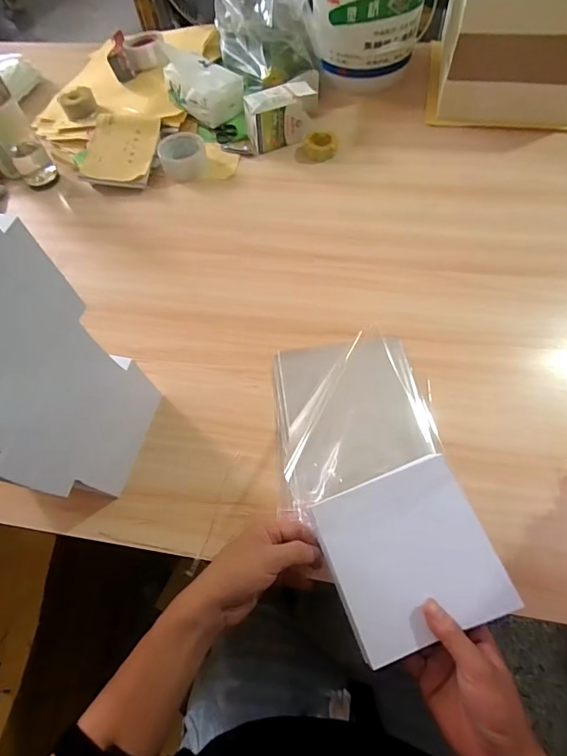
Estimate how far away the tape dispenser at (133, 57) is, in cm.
98.0
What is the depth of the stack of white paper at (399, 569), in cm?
40.1
